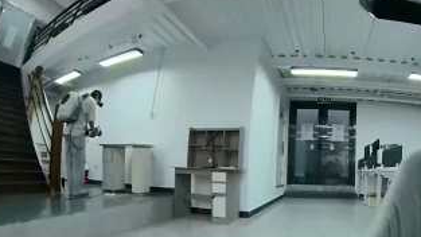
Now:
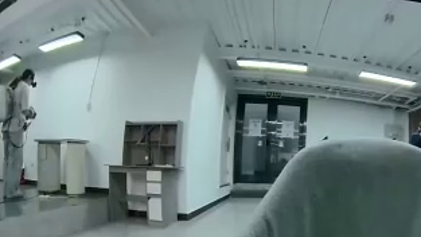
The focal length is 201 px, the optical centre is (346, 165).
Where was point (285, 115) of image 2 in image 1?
[335, 119]
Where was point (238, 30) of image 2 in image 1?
[290, 41]
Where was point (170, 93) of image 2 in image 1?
[230, 102]
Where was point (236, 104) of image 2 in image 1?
[288, 110]
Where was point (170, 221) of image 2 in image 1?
[232, 218]
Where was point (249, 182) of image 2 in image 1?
[301, 183]
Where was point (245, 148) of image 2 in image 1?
[298, 151]
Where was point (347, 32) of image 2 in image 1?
[394, 37]
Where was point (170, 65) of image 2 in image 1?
[228, 76]
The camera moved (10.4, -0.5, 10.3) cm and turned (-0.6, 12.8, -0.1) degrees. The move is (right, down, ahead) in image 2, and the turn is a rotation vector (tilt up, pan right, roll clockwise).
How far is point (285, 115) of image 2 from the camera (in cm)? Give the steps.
Match in image 1: (335, 119)
Lens distortion: small
Corrected for the turn = (335, 119) rotated by (0.6, -12.8, 0.1) degrees = (289, 115)
Shift in x = 289 - 285 = 4 px, too small to triangulate
Depth by eye ≈ 425.5 cm
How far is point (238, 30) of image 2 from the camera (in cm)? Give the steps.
Match in image 1: (290, 41)
Lens distortion: too large to triangulate
Depth by eye ≈ 254.7 cm
